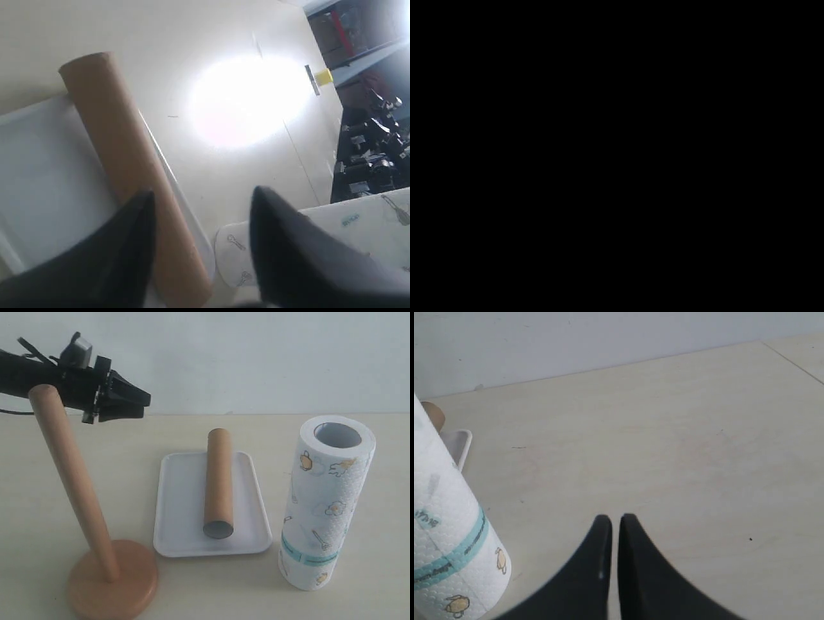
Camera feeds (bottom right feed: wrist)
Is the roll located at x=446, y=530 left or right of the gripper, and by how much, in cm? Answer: 12.0 left
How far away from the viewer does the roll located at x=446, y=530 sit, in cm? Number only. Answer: 22.5
